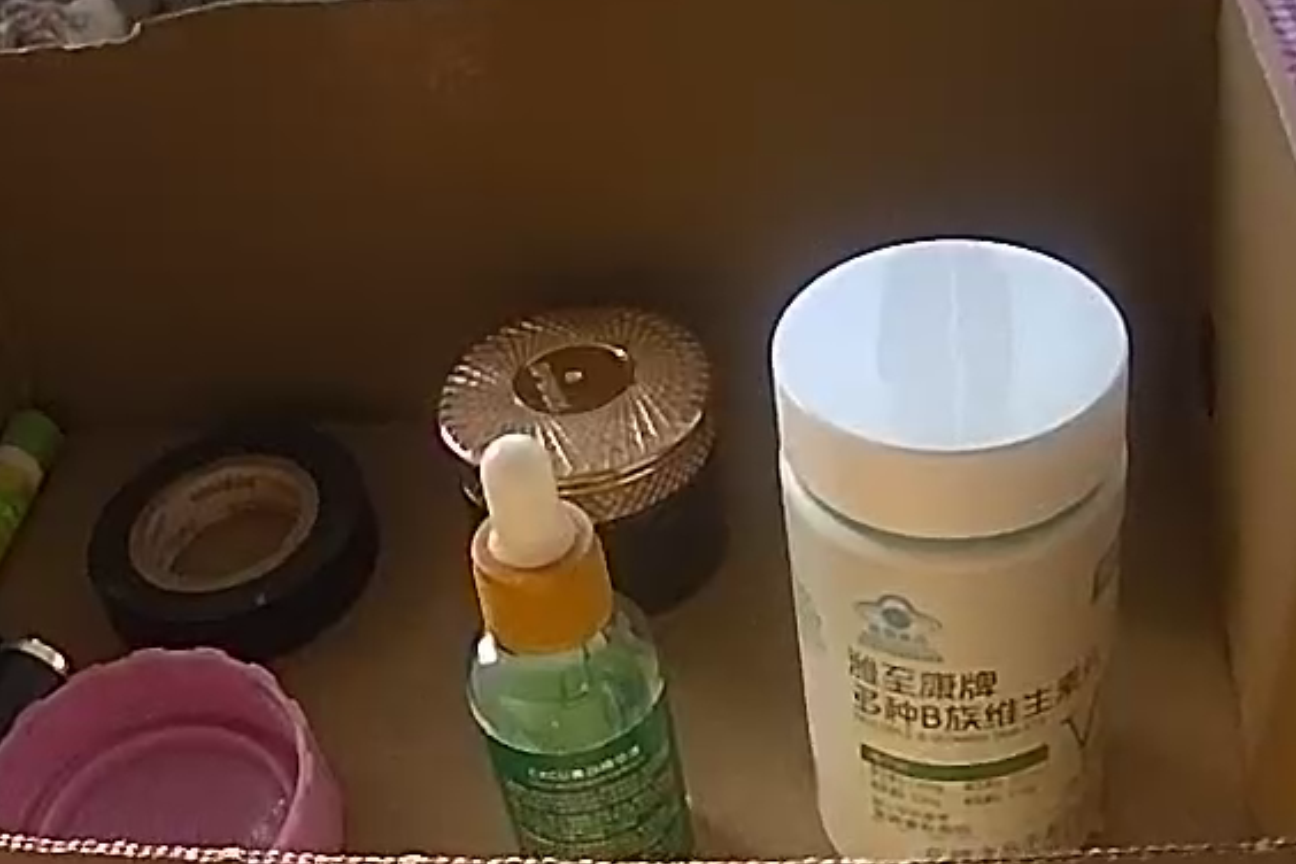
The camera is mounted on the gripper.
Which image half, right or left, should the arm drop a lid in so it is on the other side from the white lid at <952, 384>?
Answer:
Left
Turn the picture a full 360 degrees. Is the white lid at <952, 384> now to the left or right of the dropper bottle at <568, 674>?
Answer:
Right
